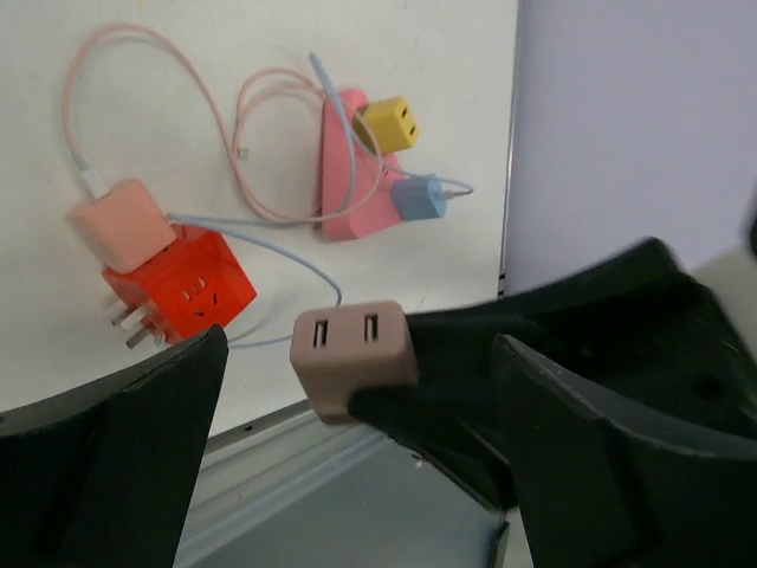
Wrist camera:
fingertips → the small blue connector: 31.8 cm
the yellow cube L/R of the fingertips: Right
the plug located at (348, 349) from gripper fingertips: 0.8 cm
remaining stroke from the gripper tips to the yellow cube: 27.1 cm
